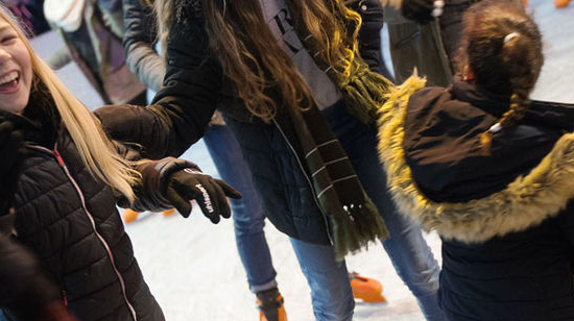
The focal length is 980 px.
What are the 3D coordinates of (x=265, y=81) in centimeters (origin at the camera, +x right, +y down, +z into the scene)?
(-5, -19, 243)

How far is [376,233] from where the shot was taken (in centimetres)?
245

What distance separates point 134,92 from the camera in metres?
5.29

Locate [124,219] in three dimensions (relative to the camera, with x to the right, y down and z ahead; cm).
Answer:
(-92, 34, 566)

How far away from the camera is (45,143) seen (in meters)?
1.95

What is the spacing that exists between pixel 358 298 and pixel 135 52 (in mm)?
1217

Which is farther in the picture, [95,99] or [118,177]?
[95,99]

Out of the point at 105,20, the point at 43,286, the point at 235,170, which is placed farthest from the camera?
the point at 105,20

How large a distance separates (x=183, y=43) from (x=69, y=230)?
2.38 feet

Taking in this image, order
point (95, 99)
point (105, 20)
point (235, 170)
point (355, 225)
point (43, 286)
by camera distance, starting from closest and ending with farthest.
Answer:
1. point (43, 286)
2. point (355, 225)
3. point (235, 170)
4. point (105, 20)
5. point (95, 99)

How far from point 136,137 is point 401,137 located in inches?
25.9

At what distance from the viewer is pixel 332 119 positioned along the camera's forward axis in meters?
2.55

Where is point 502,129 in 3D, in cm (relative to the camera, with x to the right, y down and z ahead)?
(39, -6, 177)

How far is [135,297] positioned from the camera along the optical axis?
201 cm

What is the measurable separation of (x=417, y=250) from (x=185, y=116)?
0.73m

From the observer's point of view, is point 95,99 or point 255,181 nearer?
point 255,181

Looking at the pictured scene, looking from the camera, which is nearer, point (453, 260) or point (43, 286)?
point (43, 286)

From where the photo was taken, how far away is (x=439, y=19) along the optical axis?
318 centimetres

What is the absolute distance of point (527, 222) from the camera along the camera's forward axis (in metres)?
1.74

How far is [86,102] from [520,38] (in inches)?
215

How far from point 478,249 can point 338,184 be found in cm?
60

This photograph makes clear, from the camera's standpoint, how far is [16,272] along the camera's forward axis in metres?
1.50

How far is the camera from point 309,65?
2526 mm
